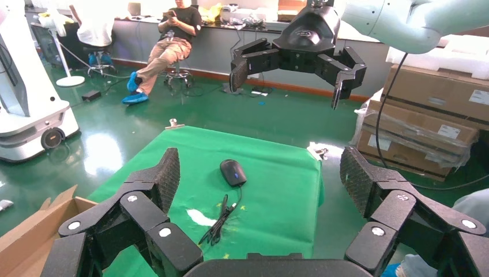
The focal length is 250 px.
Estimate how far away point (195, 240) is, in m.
0.59
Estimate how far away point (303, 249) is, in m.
0.58
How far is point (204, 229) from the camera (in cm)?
61.1
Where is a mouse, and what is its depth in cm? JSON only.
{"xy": [232, 172], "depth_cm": 75.7}
